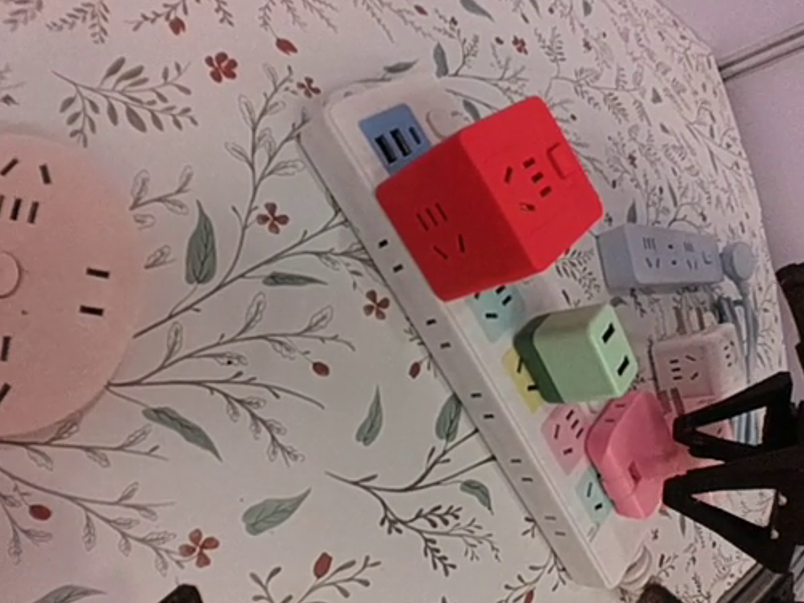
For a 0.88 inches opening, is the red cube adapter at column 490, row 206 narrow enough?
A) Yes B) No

B

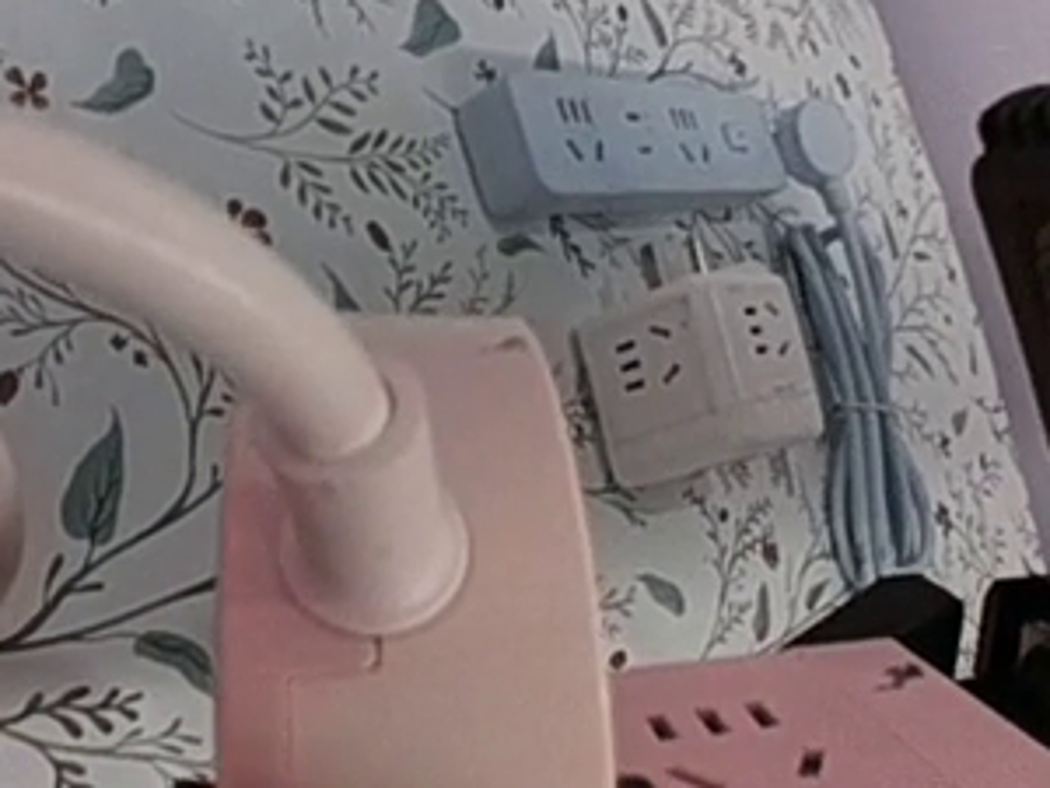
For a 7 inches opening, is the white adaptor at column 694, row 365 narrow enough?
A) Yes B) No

A

